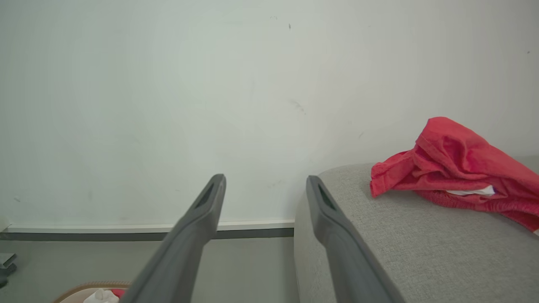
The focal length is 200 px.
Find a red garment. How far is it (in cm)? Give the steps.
Position in the image: (453, 162)
Opposite edges: (453, 207), (471, 130)
Span in the image = sqrt((471 - 453)^2 + (207 - 130)^2) = 79 px
Actual span: about 9.9 cm
Distance from the camera = focal length * actual span / span in the image = 200 * 9.9 / 79 = 25.1 cm
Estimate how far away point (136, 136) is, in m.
0.527
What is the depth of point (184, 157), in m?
0.557
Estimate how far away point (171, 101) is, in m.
0.486
